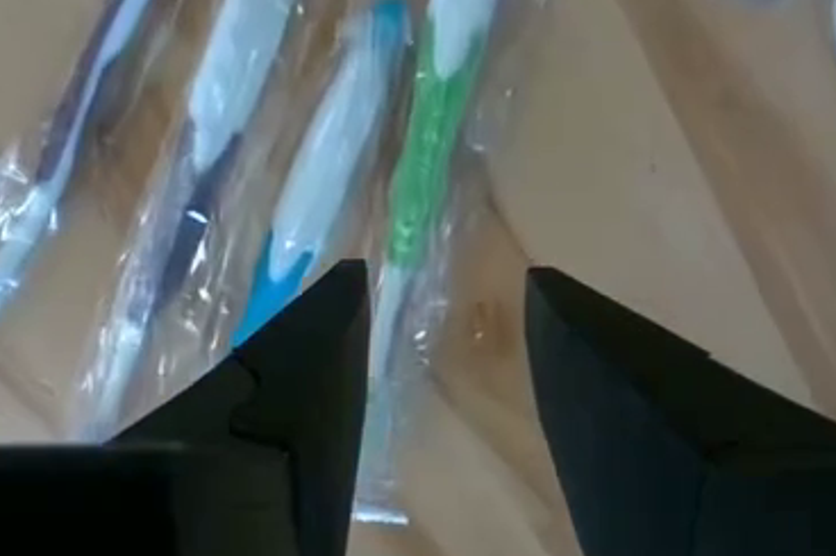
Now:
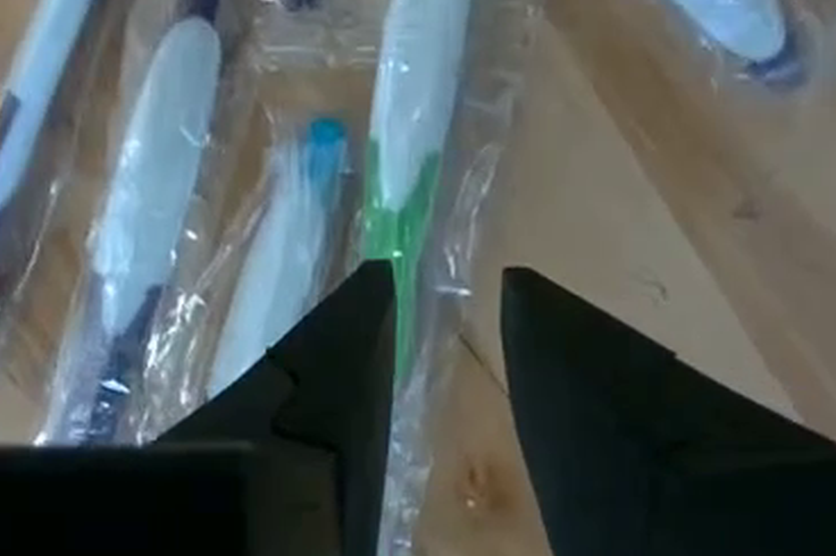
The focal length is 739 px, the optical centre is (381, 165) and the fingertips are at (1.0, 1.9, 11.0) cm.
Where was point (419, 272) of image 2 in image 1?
[458, 133]
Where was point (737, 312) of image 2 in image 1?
[710, 184]
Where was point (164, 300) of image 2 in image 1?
[244, 147]
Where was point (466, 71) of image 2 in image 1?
out of view
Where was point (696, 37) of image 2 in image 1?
out of view
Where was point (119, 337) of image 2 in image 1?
[206, 170]
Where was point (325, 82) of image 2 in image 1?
out of view
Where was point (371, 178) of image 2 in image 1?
[426, 51]
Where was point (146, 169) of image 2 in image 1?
[240, 30]
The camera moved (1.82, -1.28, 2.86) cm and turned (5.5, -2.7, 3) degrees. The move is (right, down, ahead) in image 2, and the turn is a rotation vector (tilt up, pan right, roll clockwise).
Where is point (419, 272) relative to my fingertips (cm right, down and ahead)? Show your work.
Match in image 1: (458, 133)
Lens distortion: small
With the camera's turn undone = (458, 133) rotated by (-5.5, 2.7, -3) degrees = (493, 199)
Disparity in x = 493 - 419 = 74 px
Pixels from centre = 493 - 381 = 112 px
Depth = (focal length * move right - pixels from centre * move ahead) / disparity = (739 * 1.82 - 112 * 2.86) / 74 = (1344.98 - 320.32) / 74 = 1024.66 / 74 = 13.8 cm
Right of the camera = (x - centre x) * depth / focal length = (419 - 381) * 13.8 / 739 = 0.7 cm
Down from the camera = (y - centre y) * depth / focal length = (272 - 165) * 13.8 / 739 = 2.0 cm
Offset = (right, down, depth) - fingertips = (0.7, 2.0, 13.8) - (1.0, 1.9, 11.0) = (-0.3, 0.1, 2.8) cm
Between the fingers? no
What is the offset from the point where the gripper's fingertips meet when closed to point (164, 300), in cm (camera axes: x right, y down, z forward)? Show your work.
Match in image 1: (244, 147)
Lens distortion: small
With the camera's turn undone = (244, 147) rotated by (-5.5, 2.7, -3) degrees = (281, 224)
Disparity in x = 281 - 164 = 117 px
Pixels from centre = 281 - 381 = -100 px
Depth = (focal length * move right - pixels from centre * move ahead) / disparity = (739 * 1.82 - (-100) * 2.86) / 117 = (1344.98 - (-286)) / 117 = 1630.98 / 117 = 13.9 cm
Right of the camera = (x - centre x) * depth / focal length = (164 - 381) * 13.9 / 739 = -4.1 cm
Down from the camera = (y - centre y) * depth / focal length = (300 - 165) * 13.9 / 739 = 2.5 cm
Offset = (right, down, depth) - fingertips = (-4.1, 2.5, 13.9) - (1.0, 1.9, 11.0) = (-5.1, 0.6, 2.9) cm
Between the fingers? no
